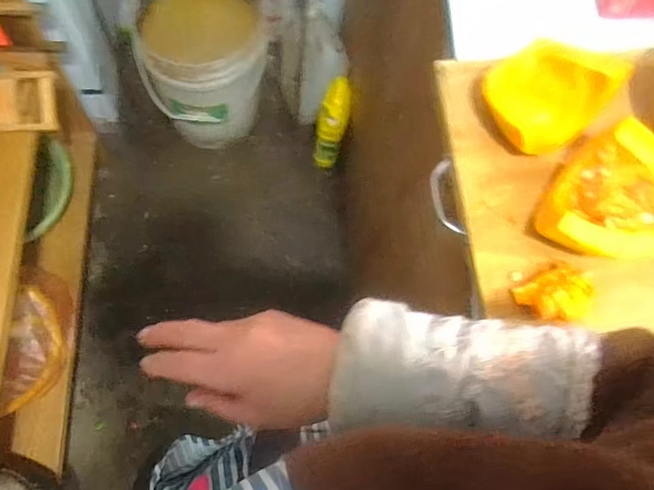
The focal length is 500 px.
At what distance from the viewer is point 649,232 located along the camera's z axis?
486mm

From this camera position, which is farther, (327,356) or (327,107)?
(327,107)

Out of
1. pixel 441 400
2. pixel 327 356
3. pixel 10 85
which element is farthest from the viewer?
pixel 10 85

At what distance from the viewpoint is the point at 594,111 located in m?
0.547

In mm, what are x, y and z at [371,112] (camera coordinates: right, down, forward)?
(96, -305, 1232)

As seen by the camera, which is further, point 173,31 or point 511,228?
point 173,31

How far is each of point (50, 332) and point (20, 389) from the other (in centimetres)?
13.8

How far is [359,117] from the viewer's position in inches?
50.70

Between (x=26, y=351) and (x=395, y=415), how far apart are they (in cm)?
93.3

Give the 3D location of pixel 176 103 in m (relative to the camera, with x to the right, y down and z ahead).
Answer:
(-0.396, -0.364, 1.299)

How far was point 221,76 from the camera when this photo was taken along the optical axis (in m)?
1.173

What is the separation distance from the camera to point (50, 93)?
0.880m

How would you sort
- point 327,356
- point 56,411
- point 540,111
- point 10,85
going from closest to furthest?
point 327,356 → point 540,111 → point 10,85 → point 56,411

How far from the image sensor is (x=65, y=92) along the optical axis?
111.1cm

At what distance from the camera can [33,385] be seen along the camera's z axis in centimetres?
91.2

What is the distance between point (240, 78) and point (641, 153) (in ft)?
3.093

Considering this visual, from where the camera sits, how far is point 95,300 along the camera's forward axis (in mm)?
1238

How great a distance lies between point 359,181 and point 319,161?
175 millimetres

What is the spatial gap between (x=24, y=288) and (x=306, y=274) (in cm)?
70.4

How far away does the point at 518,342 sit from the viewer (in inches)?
12.19

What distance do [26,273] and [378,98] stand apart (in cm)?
85.8

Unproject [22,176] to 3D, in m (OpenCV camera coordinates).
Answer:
(-0.559, -0.127, 0.868)

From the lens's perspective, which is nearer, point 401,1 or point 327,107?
point 401,1
